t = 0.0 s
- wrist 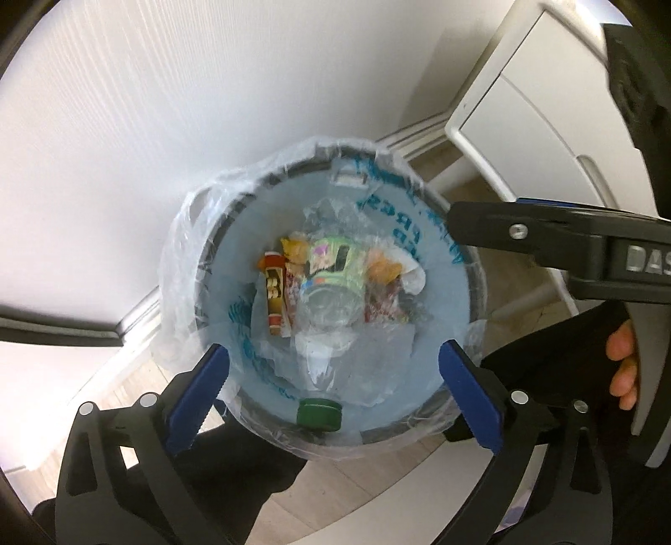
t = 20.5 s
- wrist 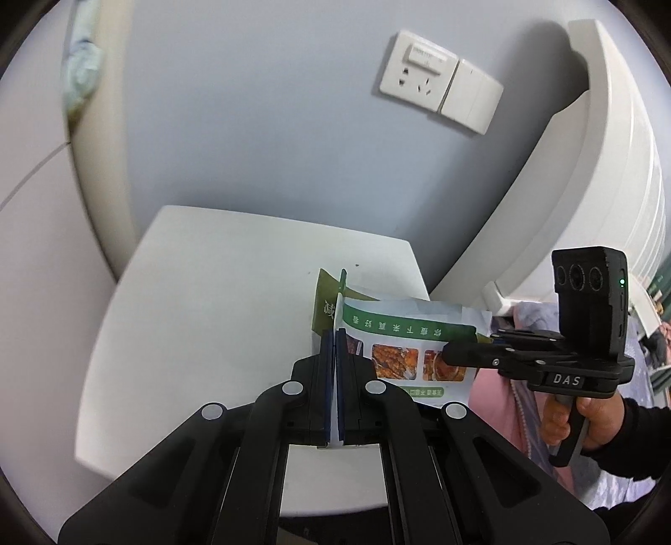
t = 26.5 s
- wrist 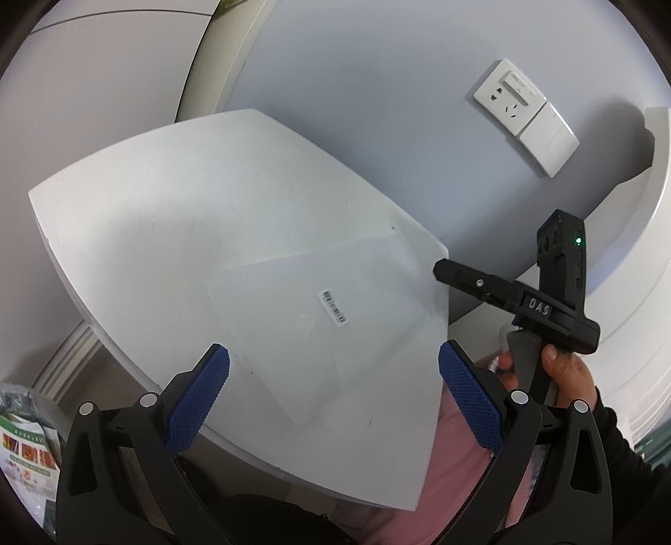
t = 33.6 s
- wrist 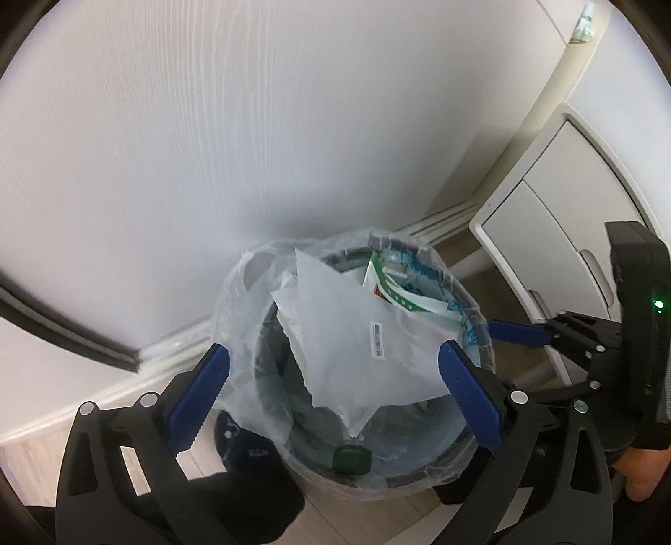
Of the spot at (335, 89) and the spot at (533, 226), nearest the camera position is the spot at (335, 89).
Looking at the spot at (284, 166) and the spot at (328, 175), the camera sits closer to the spot at (284, 166).
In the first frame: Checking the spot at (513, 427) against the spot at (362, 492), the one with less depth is the spot at (513, 427).
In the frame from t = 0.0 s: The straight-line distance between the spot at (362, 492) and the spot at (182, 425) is 649 millimetres.
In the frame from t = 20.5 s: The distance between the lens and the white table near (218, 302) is 220 millimetres.
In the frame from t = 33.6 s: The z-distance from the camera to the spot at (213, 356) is 87 millimetres.
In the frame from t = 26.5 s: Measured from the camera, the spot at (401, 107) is 290 millimetres away.
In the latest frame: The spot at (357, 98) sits 220 millimetres from the camera.
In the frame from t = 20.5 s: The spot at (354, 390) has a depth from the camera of 80 millimetres.
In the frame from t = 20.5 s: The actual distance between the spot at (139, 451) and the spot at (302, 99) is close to 371 millimetres.
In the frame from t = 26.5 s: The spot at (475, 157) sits 295 millimetres from the camera.
